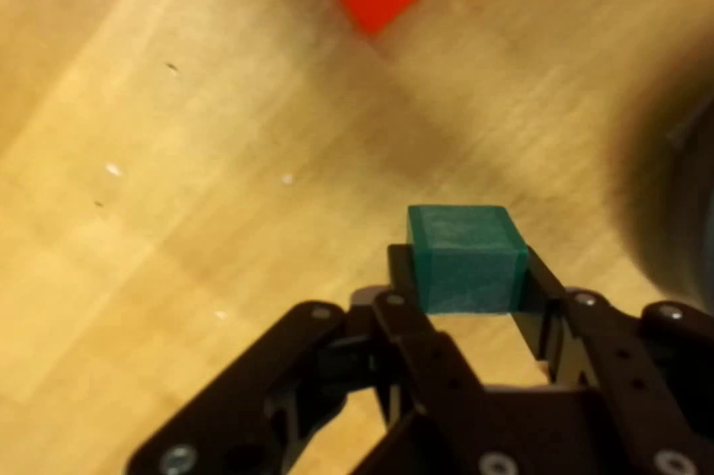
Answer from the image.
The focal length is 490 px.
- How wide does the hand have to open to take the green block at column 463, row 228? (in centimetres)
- About 4 cm, judging by the image.
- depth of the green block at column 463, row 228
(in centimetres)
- Roughly 16 cm from the viewpoint.
